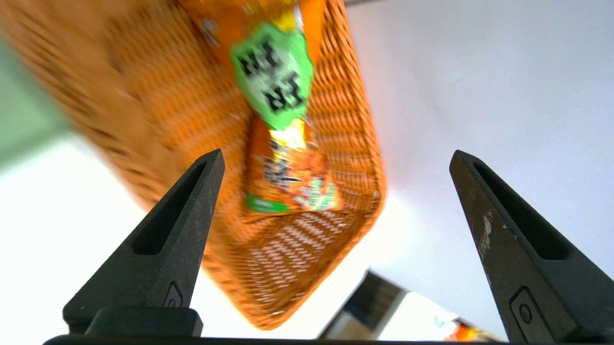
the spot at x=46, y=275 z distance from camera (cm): 22.2
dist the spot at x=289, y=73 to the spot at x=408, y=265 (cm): 34.7
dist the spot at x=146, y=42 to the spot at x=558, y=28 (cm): 28.9
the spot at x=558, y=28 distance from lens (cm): 20.8
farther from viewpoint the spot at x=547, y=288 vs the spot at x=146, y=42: spot at x=146, y=42
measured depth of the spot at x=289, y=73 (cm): 21.6
